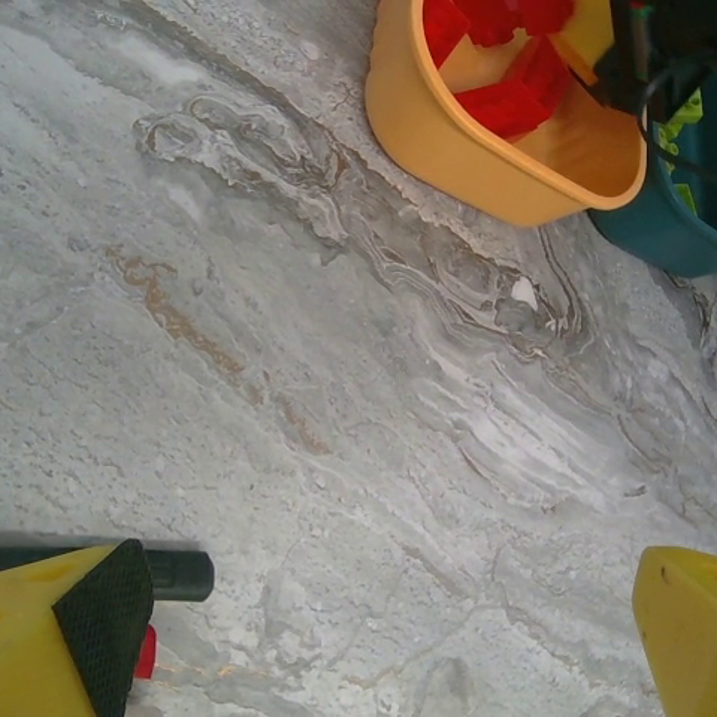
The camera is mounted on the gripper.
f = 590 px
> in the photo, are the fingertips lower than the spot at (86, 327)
yes
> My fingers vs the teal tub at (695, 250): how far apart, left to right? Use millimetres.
191 millimetres right
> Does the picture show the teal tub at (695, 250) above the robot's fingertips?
yes
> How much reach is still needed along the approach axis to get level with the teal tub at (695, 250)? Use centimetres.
around 28.8 centimetres
